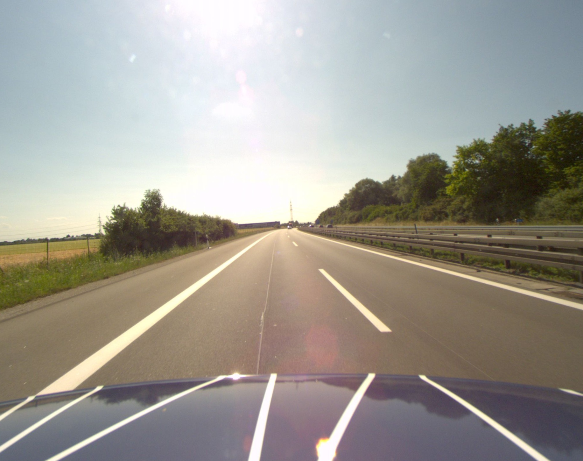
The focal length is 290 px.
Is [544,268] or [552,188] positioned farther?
[552,188]

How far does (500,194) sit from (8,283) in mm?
43420

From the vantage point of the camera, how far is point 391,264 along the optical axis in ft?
39.7

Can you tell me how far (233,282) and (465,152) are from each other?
1462 inches

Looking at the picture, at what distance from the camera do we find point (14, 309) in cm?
627

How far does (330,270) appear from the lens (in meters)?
10.8

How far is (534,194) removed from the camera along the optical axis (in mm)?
32500

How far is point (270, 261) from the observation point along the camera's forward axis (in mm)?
13340

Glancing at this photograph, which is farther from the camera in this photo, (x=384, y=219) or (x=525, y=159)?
(x=384, y=219)

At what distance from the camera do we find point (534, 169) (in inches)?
1300

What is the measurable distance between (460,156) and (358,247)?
81.8 ft

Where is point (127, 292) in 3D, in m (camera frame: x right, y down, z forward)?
(-4.58, 1.70, 7.73)

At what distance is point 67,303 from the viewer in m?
6.66

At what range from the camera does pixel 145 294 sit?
7.30 meters

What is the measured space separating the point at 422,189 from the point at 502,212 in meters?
23.4

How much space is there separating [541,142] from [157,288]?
114 feet

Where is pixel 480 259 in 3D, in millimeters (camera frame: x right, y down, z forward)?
(5637, 882, 9185)

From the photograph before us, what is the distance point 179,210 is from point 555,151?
33.8 metres

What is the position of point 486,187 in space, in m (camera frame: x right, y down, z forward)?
(23.33, -5.25, 36.74)

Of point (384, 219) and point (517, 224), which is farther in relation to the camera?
point (384, 219)

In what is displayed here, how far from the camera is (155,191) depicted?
20405 millimetres

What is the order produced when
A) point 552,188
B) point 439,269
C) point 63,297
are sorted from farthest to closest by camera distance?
1. point 552,188
2. point 439,269
3. point 63,297

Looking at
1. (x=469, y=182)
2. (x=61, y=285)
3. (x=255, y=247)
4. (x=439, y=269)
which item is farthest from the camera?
(x=469, y=182)
